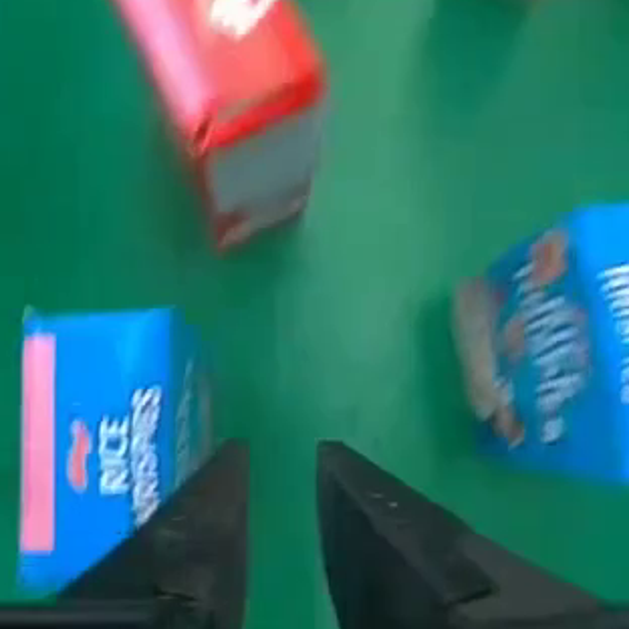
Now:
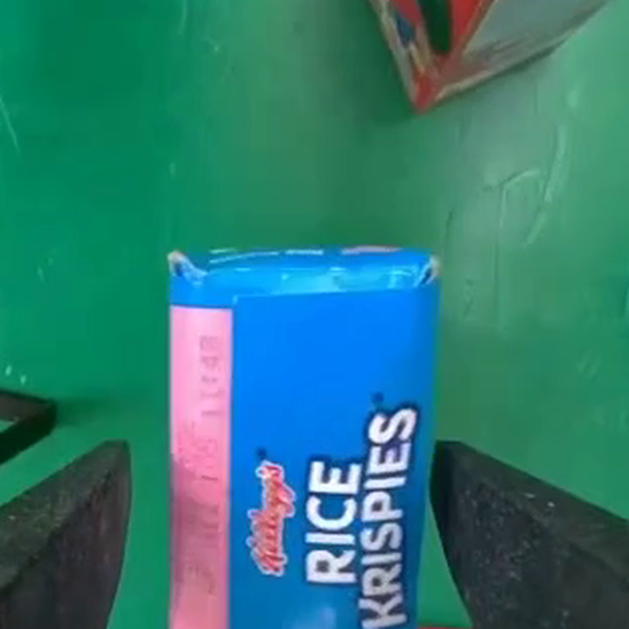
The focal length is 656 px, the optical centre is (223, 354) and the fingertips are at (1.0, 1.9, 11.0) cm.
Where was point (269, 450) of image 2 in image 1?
[77, 413]
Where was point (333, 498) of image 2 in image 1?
[114, 437]
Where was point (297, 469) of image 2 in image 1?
[94, 421]
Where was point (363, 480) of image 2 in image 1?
[131, 425]
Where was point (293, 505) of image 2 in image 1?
[91, 444]
